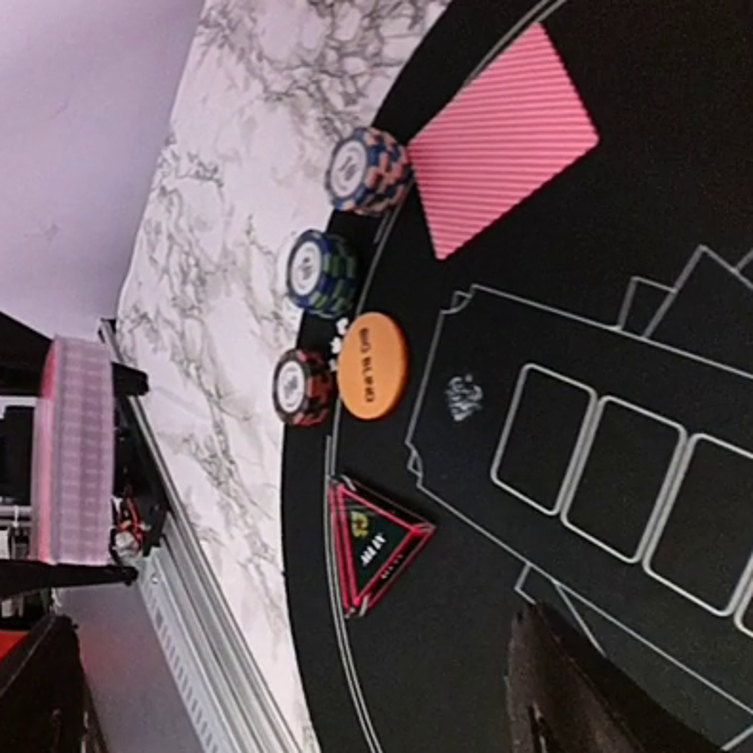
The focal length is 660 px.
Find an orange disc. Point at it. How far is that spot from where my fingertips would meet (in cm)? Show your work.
Where the fingertips would meet: pixel (297, 650), depth ≈ 9.4 cm
Orange disc: pixel (371, 375), depth ≈ 29.6 cm
Forward = object depth − fingertip depth = 29.6 − 9.4 = 20.2 cm
Right of the fingertips ≈ 3.6 cm
Down from the fingertips ≈ -2.6 cm
Straight-line distance = √(forward² + right² + down²) = √(20.2² + 3.6² + (-2.6)²) = 20.7 cm
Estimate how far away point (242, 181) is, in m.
0.459
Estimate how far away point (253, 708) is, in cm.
36.5
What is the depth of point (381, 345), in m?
0.294
